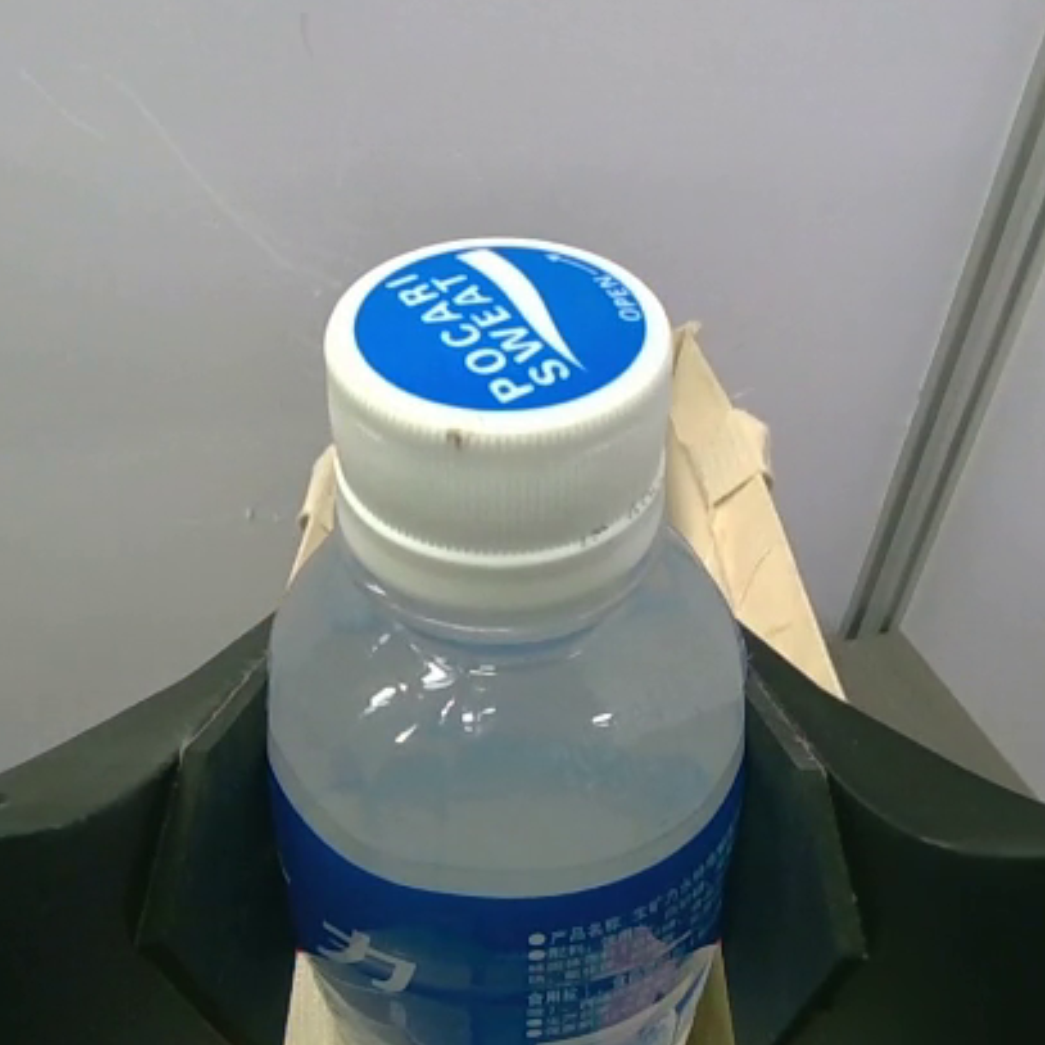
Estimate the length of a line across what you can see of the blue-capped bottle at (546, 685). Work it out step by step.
True span ~ 4.9 cm
Edge pixels: (273, 685), (740, 685)
Span in pixels = 740 - 273 = 467 px
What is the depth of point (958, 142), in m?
0.53
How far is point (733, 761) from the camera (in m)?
0.10
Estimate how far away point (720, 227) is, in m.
0.52
